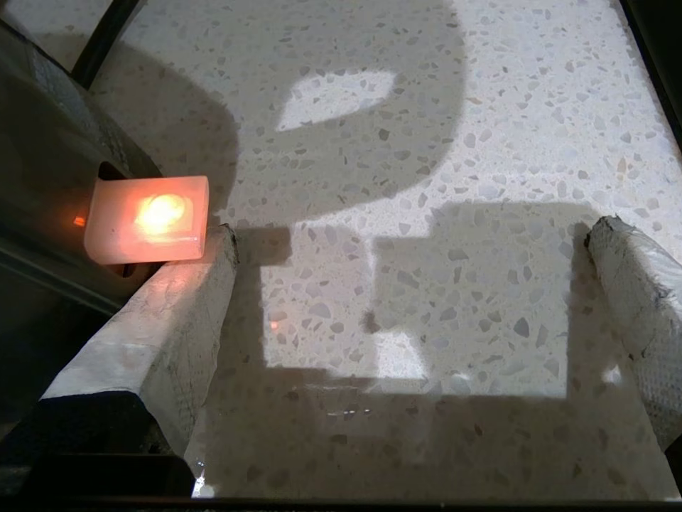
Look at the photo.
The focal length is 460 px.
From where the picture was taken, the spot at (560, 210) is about 12.4 centimetres away.
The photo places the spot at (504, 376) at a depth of 11.0 centimetres.
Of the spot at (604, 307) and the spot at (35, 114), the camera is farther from the spot at (604, 307).
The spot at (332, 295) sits 12.2 centimetres from the camera.
